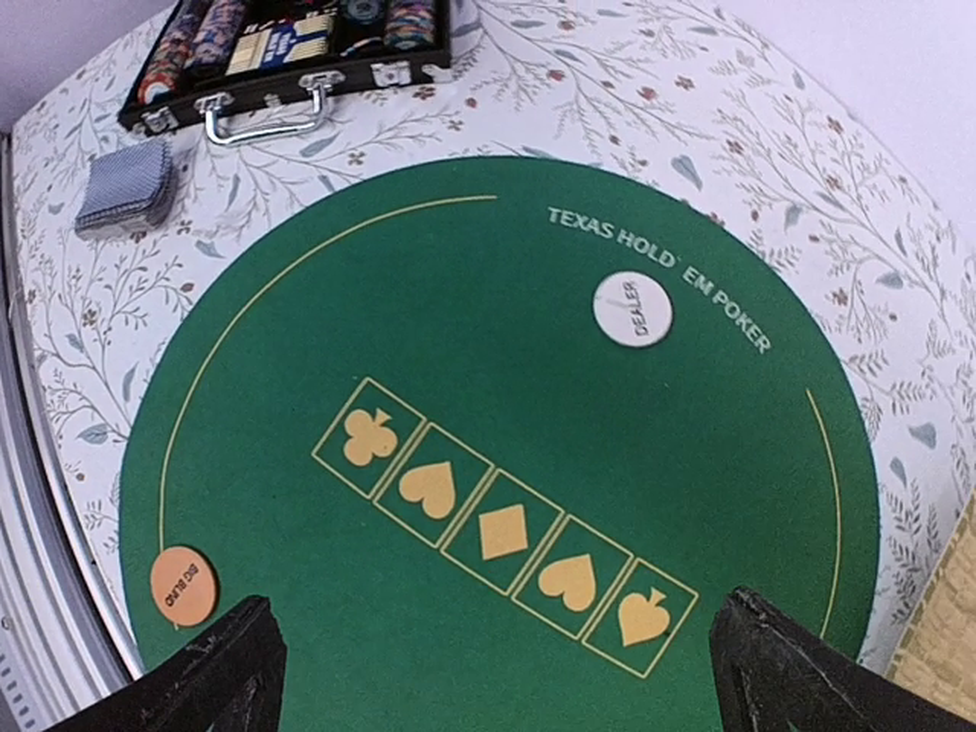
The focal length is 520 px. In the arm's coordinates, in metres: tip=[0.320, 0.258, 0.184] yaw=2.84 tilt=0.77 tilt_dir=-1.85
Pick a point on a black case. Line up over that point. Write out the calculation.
Black case: pixel (241, 92)
Where the gripper would land: (504, 568)
Offset right in the picture: about -0.197 m
Offset up in the picture: about 0.338 m
Picture right, in the arm's axes = (cos(yaw), sin(yaw)) = (cos(2.84), sin(2.84)) = (-0.955, 0.297)
Picture up, in the arm's axes = (-sin(yaw), cos(yaw)) = (-0.297, -0.955)
Move = offset right * picture right + offset up * picture up = -0.197 * (-0.955, 0.297) + 0.338 * (-0.297, -0.955) = (0.088, -0.381) m
Target = tip + move = (0.320, 0.258) + (0.088, -0.381) = (0.408, -0.123) m
Distance to move = sqrt(0.088^2 + (-0.381)^2) = 0.391 m
Already lined up (within 0.02 m)? 0.391 >= 0.02, so no
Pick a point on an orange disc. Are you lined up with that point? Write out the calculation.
Orange disc: pixel (185, 580)
Where the gripper would land: (504, 568)
Offset right in the picture: about -0.189 m
Offset up in the picture: about -0.017 m
Picture right, in the arm's axes = (cos(yaw), sin(yaw)) = (cos(2.84), sin(2.84)) = (-0.955, 0.297)
Picture up, in the arm's axes = (-sin(yaw), cos(yaw)) = (-0.297, -0.955)
Move = offset right * picture right + offset up * picture up = -0.189 * (-0.955, 0.297) + (-0.017) * (-0.297, -0.955) = (0.186, -0.040) m
Target = tip + move = (0.320, 0.258) + (0.186, -0.040) = (0.506, 0.218) m
Distance to move = sqrt(0.186^2 + (-0.040)^2) = 0.190 m
Lined up (within 0.02 m)? 0.190 >= 0.02, so no
